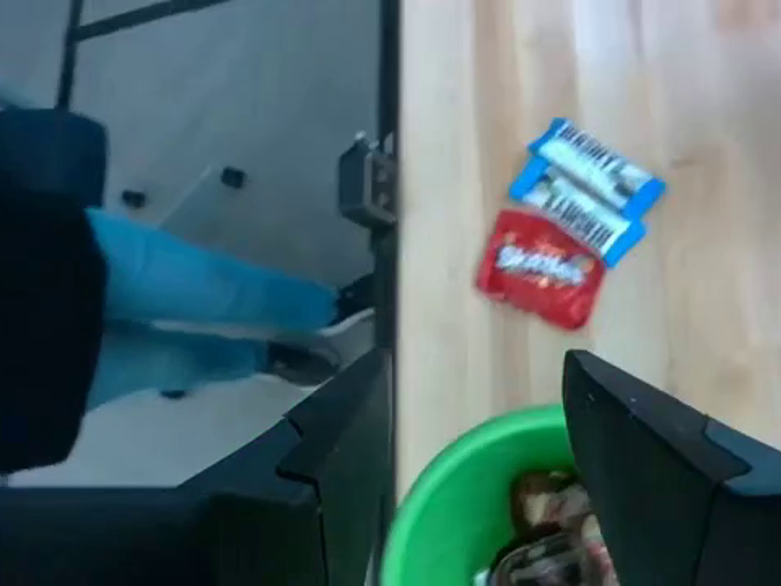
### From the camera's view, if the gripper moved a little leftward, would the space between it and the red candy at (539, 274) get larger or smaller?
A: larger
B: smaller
A

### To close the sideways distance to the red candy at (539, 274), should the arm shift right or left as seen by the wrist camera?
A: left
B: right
B

